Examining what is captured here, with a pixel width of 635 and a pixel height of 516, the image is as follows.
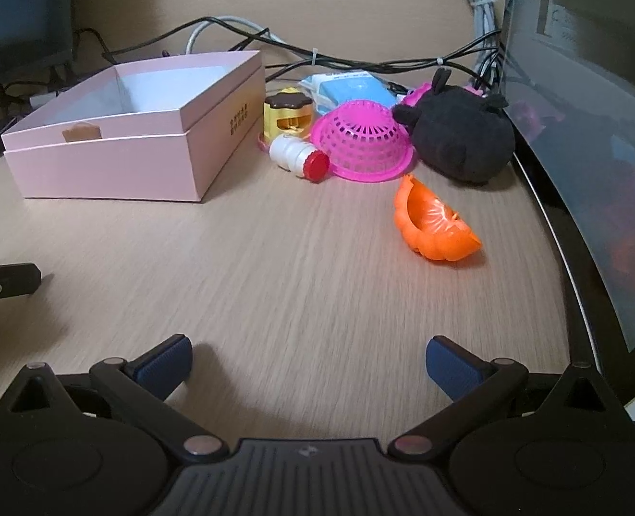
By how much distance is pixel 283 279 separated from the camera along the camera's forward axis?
0.605 feet

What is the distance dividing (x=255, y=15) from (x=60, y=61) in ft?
0.902

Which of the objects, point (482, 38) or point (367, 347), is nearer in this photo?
point (367, 347)

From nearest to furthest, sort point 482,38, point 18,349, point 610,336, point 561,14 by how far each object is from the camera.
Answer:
point 610,336
point 18,349
point 561,14
point 482,38

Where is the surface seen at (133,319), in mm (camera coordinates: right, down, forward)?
(-92, 31, 161)

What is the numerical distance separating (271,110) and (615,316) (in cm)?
27.0

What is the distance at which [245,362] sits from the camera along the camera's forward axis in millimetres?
148

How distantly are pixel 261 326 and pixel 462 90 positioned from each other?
8.68 inches

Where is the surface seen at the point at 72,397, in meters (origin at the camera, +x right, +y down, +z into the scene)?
(-0.060, 0.035, 0.069)

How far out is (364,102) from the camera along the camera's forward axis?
257 mm

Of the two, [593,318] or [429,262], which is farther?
[429,262]

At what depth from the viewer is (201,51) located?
0.431 metres

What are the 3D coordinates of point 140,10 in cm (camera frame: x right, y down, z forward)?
(-26.8, -37.9, 40.2)

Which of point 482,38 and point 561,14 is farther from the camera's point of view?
point 482,38

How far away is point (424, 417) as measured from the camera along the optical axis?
13.0cm

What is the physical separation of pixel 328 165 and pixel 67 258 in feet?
0.635

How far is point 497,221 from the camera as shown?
227 mm

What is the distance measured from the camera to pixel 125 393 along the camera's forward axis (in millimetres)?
68

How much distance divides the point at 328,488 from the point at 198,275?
0.508ft

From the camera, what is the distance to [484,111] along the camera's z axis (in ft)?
0.730

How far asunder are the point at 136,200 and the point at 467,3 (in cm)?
42.5

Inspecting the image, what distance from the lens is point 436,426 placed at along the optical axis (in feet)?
0.200

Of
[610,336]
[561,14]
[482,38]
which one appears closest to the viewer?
[610,336]
